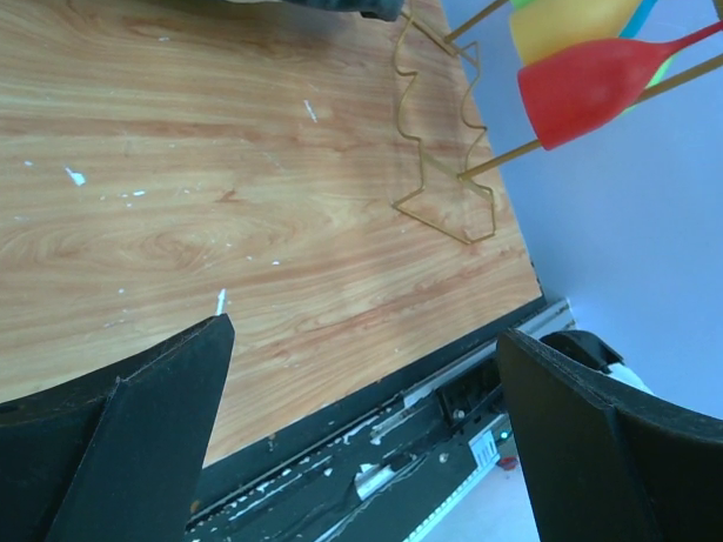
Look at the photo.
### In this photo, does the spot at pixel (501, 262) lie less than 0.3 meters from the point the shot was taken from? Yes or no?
No.

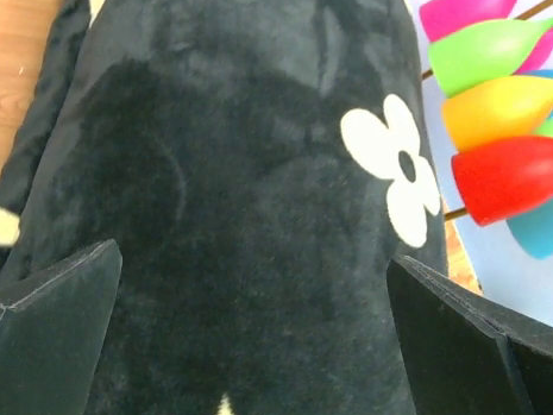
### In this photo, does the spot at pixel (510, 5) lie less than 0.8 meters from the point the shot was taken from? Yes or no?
Yes.

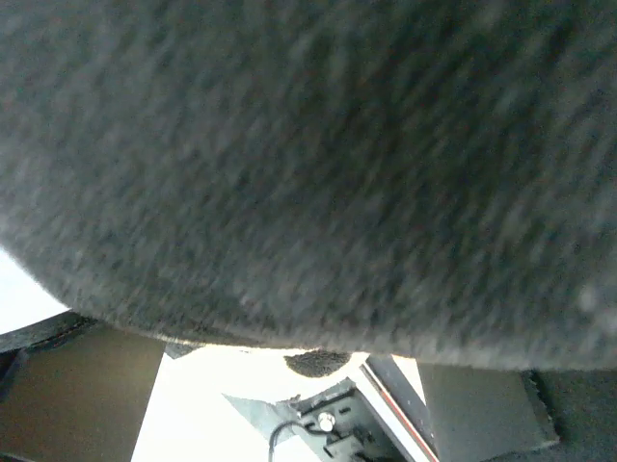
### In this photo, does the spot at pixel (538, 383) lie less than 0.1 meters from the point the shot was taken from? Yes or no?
Yes.

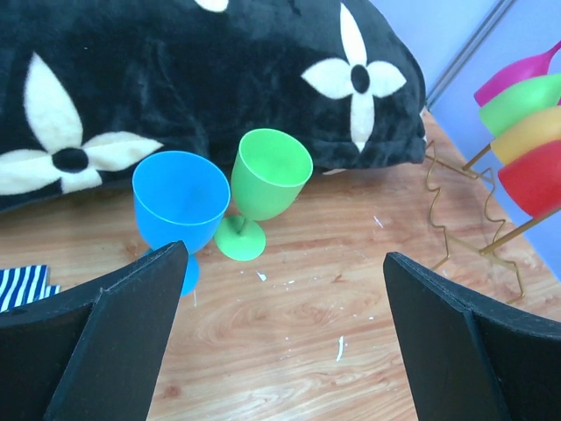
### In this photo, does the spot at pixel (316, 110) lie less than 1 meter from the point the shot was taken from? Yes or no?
Yes.

